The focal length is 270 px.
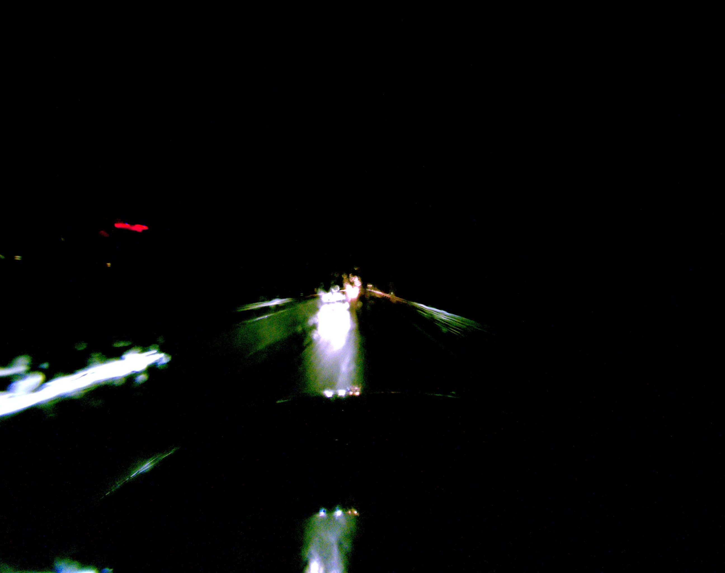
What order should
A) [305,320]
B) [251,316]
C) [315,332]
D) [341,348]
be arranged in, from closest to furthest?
[251,316], [341,348], [315,332], [305,320]

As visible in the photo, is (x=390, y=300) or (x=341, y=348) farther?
(x=390, y=300)

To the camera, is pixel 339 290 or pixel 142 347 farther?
pixel 339 290

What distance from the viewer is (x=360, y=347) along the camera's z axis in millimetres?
6905

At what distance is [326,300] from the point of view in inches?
1045

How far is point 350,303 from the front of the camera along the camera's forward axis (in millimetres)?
26427

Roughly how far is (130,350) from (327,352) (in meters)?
3.84

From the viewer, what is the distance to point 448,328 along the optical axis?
867 cm

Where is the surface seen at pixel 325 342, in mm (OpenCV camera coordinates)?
(-1164, 1565, 7449)

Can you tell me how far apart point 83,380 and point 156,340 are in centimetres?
80

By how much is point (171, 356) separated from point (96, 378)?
79 centimetres

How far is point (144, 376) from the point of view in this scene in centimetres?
341

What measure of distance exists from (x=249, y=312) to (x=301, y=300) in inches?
790

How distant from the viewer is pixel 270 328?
23.2 ft

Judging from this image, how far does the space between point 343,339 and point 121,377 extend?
522cm

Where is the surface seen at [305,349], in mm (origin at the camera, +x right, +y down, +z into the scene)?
(-1549, 1589, 6757)

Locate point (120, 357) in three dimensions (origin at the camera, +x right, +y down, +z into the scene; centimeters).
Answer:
(-313, 91, 344)

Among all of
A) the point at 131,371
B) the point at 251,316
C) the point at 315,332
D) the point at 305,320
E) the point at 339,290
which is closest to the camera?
the point at 131,371

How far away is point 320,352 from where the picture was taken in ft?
21.6

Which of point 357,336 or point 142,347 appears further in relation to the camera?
point 357,336

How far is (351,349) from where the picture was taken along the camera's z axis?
6801 millimetres

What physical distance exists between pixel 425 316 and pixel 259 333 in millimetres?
7696

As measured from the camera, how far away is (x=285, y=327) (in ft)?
35.2
